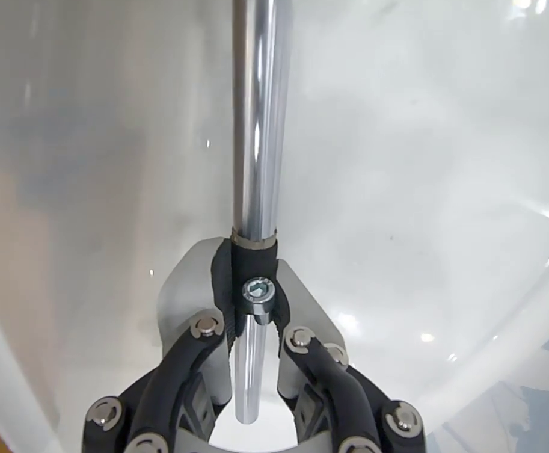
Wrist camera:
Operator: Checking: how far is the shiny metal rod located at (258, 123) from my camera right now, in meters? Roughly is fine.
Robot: Estimated at 0.09 m.
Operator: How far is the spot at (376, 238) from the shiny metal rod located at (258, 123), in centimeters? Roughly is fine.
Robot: About 8 cm apart.
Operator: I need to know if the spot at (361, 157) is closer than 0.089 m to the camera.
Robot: No.
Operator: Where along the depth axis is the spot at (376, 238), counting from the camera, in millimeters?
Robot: Approximately 137 mm.
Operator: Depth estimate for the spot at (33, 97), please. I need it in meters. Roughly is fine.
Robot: The spot at (33, 97) sits about 0.11 m away.
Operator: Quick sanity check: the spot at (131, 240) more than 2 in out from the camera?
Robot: Yes.
